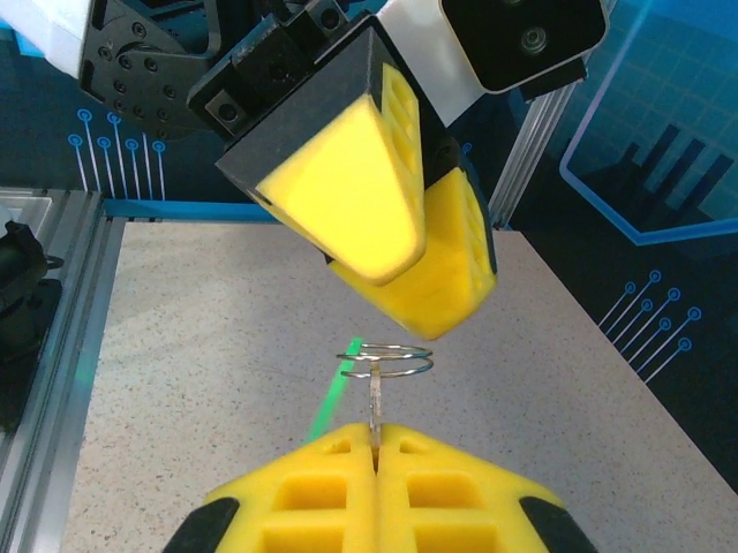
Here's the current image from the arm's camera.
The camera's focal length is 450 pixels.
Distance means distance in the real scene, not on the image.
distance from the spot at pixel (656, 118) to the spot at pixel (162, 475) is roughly 75.3 centimeters
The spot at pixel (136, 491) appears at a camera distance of 39.4 centimeters.
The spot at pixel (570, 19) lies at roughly 13.9 centimeters from the camera.
